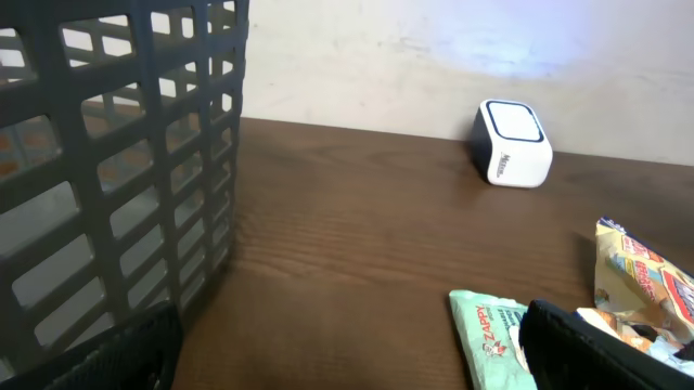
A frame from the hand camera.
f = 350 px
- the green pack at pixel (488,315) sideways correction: right 11 cm
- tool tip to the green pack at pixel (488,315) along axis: 13 cm
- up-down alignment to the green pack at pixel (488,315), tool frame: down 13 cm
